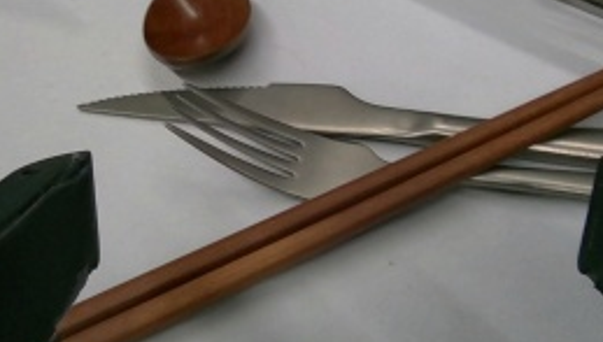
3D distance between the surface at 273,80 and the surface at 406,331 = 9.5 cm.
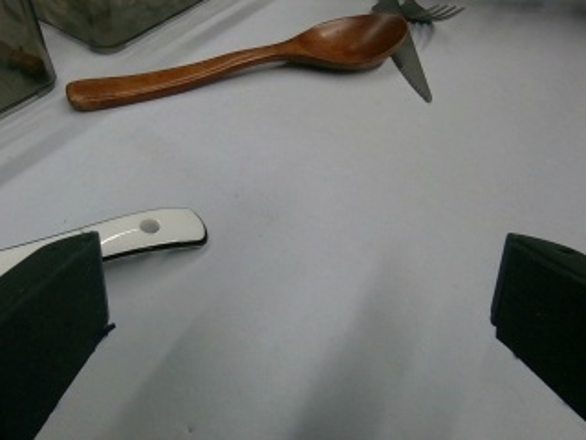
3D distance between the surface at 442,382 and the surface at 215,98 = 15.2 cm.
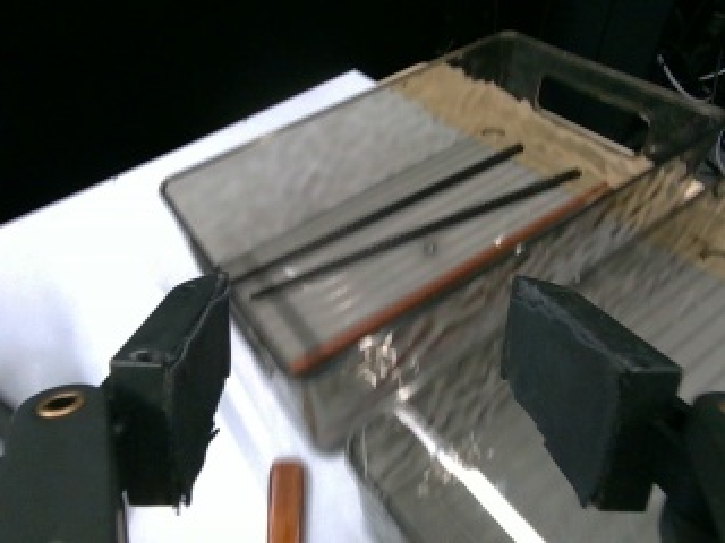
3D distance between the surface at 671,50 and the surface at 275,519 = 152.1 cm.
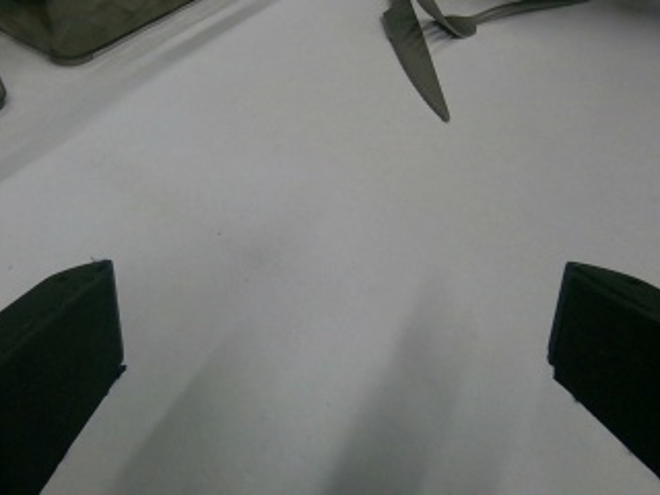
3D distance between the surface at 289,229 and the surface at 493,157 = 10.5 cm.
